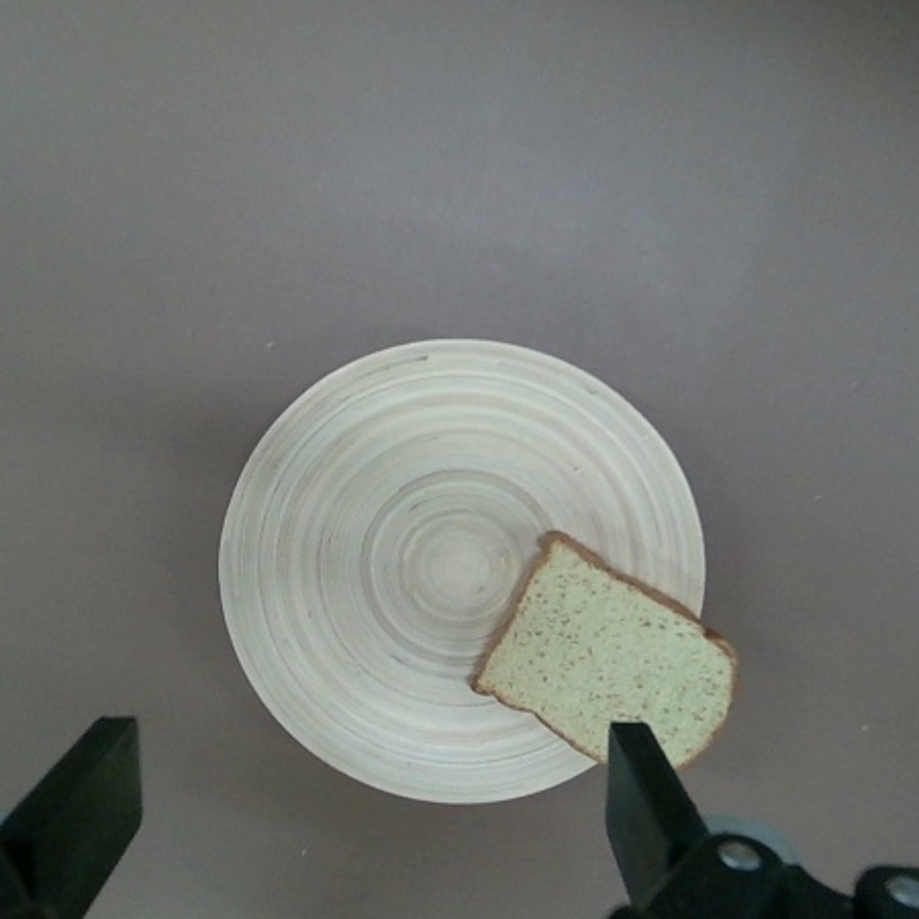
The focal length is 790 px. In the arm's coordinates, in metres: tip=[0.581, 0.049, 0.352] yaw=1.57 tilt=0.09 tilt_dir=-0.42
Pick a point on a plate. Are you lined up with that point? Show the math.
Plate: pixel (382, 554)
Spot straight below the gripper: (431, 443)
Error right in the picture ≈ -0.033 m
Error up in the picture ≈ -0.073 m
Picture right, in the arm's axes = (cos(yaw), sin(yaw)) = (cos(1.57), sin(1.57)) = (0.001, 1.000)
Picture up, in the arm's axes = (-sin(yaw), cos(yaw)) = (-1.000, 0.001)
Move = error right × picture right + error up × picture up = -0.033 × (0.001, 1.000) + (-0.073) × (-1.000, 0.001) = (0.073, -0.033) m
New position = tip + move = (0.581, 0.049) + (0.073, -0.033) = (0.654, 0.016) m
Distance to move = √(0.073² + (-0.033)²) = 0.080 m
Lined up (within 0.02 m)? 0.080 ≥ 0.02, so no
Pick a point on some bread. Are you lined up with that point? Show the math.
Bread: pixel (609, 654)
Spot straight below the gripper: (431, 443)
Error right in the picture ≈ 0.108 m
Error up in the picture ≈ -0.127 m
Picture right, in the arm's axes = (cos(yaw), sin(yaw)) = (cos(1.57), sin(1.57)) = (0.001, 1.000)
Picture up, in the arm's axes = (-sin(yaw), cos(yaw)) = (-1.000, 0.001)
Move = error right × picture right + error up × picture up = 0.108 × (0.001, 1.000) + (-0.127) × (-1.000, 0.001) = (0.127, 0.108) m
New position = tip + move = (0.581, 0.049) + (0.127, 0.108) = (0.708, 0.157) m
Distance to move = √(0.127² + 0.108²) = 0.167 m
Lined up (within 0.02 m)? 0.167 ≥ 0.02, so no
